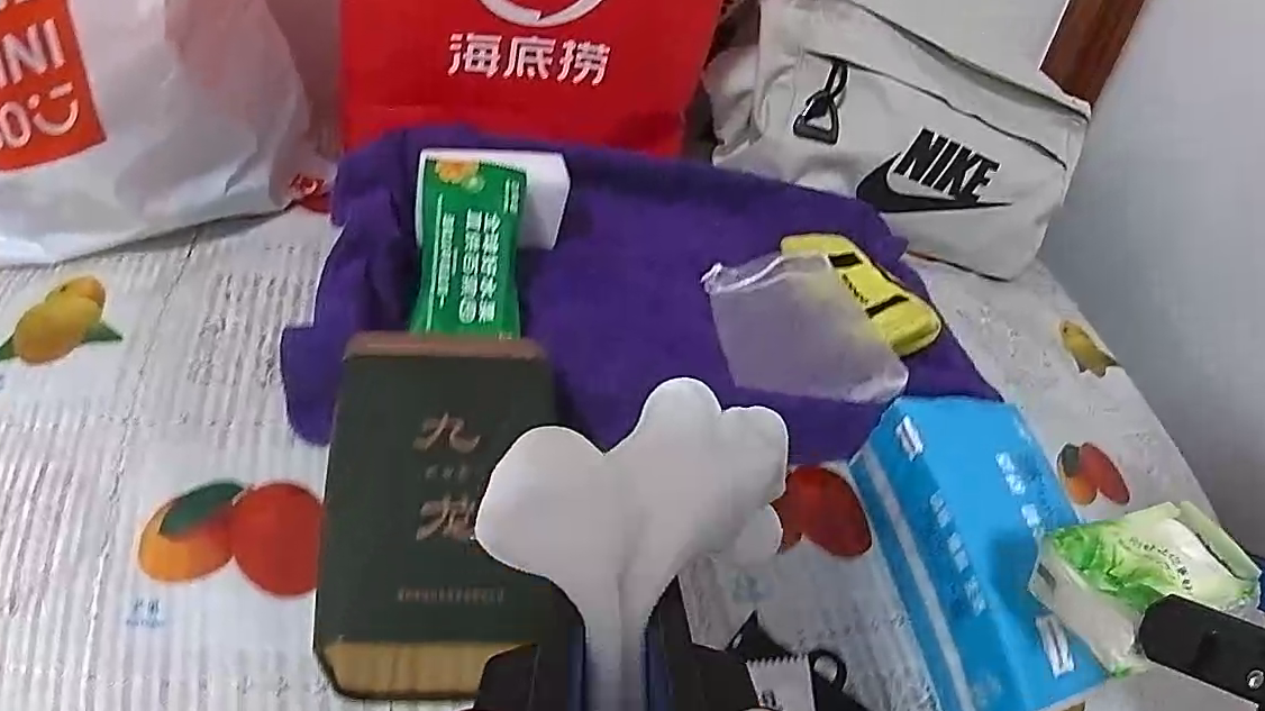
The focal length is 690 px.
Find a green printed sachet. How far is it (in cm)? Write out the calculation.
Pixel: (463, 266)
Endpoints: (418, 242), (518, 247)
Apparent span = √((518 - 418)² + (247 - 242)²) = 100 px
Physical span ≈ 5.0 cm
Distance from the camera = focal length × physical span / apparent span = 690 × 5.0 / 100 = 34.5 cm
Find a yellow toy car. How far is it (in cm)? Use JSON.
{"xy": [880, 290], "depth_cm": 39.9}
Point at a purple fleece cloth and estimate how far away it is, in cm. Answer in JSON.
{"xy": [621, 245], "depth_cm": 41.2}
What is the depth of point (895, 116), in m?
0.429
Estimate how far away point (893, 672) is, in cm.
27.0
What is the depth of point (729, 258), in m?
0.423
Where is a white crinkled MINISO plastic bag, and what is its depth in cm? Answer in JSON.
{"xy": [82, 10], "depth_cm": 19.4}
